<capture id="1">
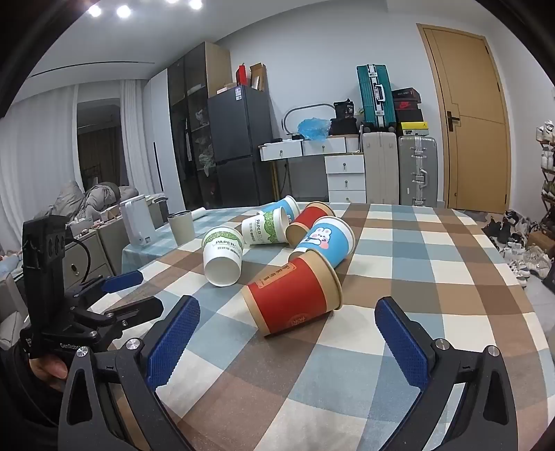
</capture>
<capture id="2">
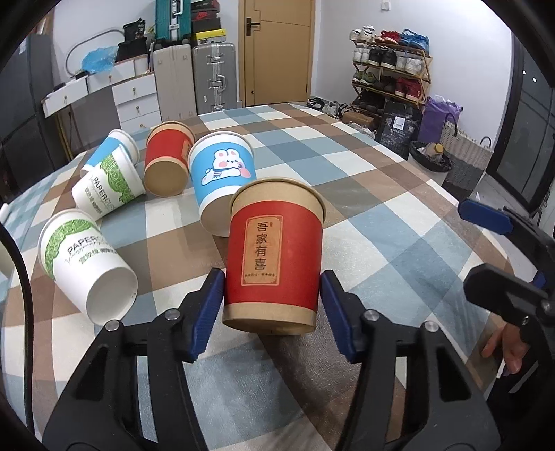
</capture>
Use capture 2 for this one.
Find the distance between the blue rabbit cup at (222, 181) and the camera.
173 millimeters.
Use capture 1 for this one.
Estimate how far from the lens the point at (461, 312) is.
176 millimeters.
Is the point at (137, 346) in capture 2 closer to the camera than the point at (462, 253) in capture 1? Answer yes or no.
Yes.
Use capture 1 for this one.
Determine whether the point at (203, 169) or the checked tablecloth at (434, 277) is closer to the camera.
The checked tablecloth at (434, 277).
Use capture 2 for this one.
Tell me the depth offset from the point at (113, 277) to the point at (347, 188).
140 millimeters.
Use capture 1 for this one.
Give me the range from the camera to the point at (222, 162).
2204 millimeters.
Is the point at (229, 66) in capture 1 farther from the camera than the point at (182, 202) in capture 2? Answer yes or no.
Yes.
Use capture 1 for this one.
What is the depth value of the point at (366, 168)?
1702 millimeters.
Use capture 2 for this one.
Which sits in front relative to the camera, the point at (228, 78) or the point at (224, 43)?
The point at (224, 43).
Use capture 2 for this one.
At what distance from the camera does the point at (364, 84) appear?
1643 millimeters.
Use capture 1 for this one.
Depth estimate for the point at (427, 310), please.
198 millimeters.
